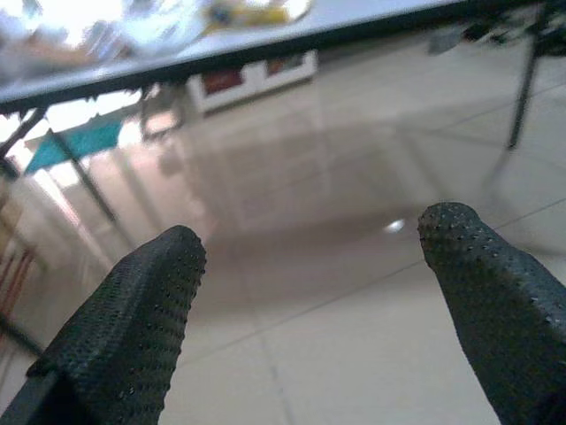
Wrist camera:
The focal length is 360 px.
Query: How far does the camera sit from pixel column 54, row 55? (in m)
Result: Roughly 0.484 metres
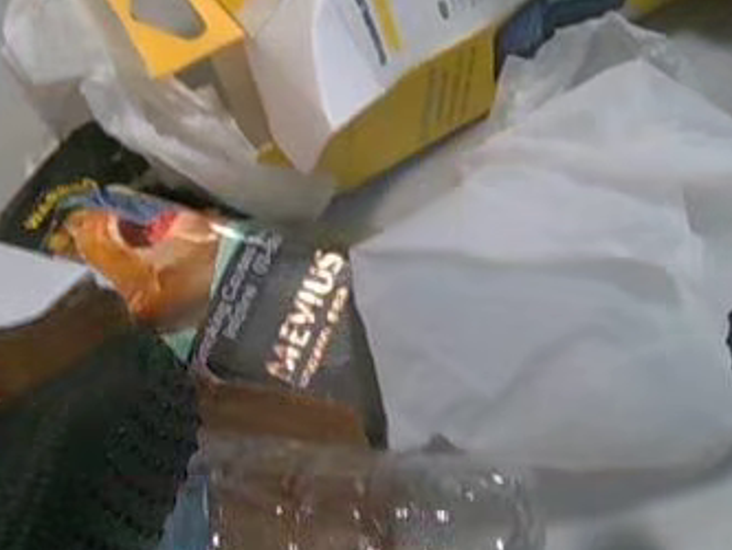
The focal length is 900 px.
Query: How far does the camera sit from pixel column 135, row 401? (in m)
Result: Roughly 0.088 metres
